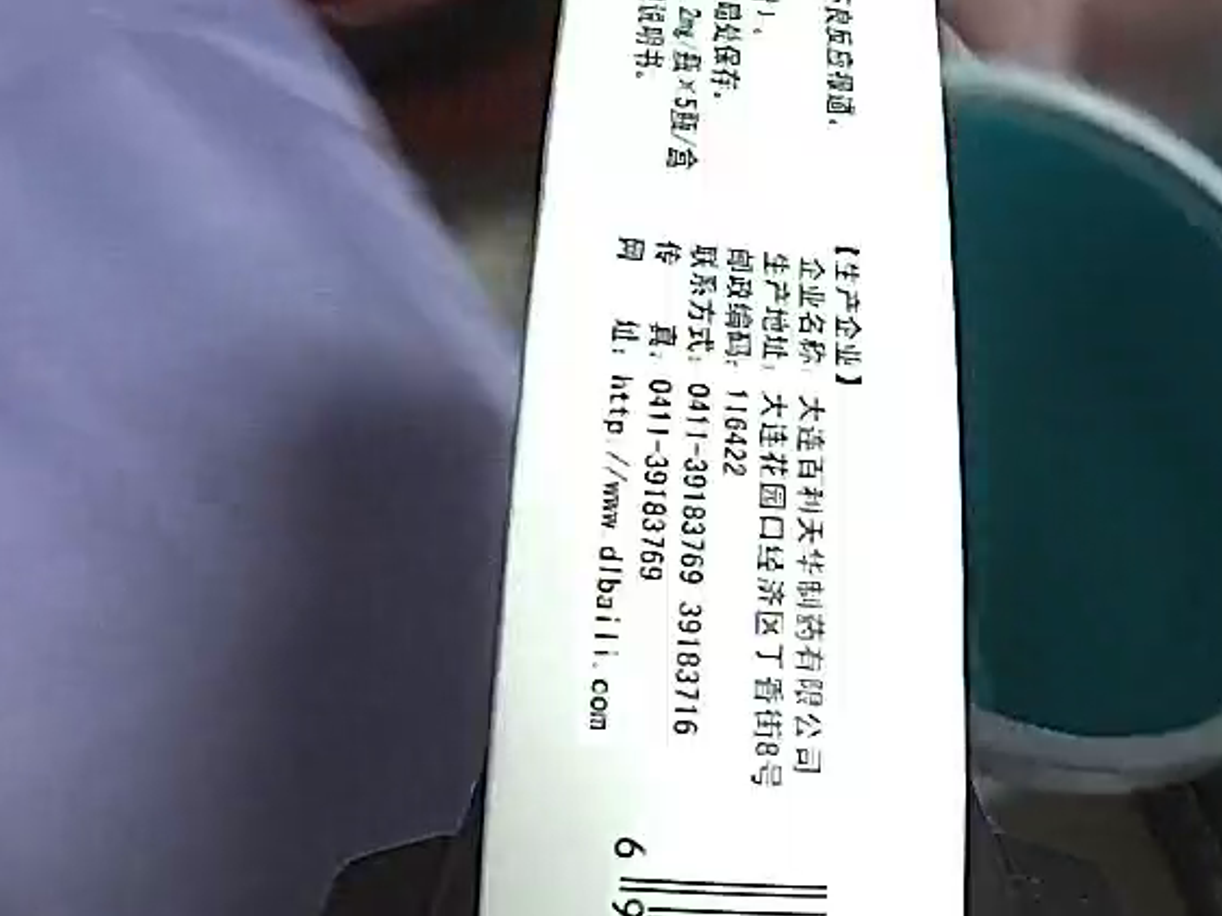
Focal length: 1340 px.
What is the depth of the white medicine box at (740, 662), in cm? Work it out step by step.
Physical span ≈ 3.2 cm
Endpoints: (497, 655), (963, 670)
Span in the image = √((963 − 497)² + (670 − 655)²) = 466 px
Distance = focal length × physical span / span in the image = 1340 × 3.2 / 466 = 9.2 cm
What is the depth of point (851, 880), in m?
0.086
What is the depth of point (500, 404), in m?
0.257
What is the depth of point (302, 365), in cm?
24.4
